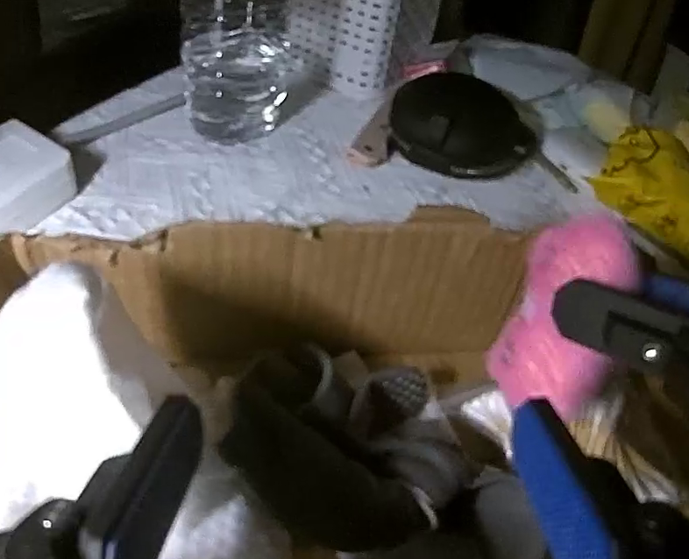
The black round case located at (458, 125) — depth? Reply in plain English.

About 0.311 m from the camera.

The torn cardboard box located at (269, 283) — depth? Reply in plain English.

About 0.196 m from the camera.

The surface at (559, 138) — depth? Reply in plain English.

About 0.370 m from the camera.

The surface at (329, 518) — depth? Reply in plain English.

About 0.136 m from the camera.

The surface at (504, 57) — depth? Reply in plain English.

About 0.421 m from the camera.

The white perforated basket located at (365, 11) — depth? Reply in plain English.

About 0.347 m from the camera.

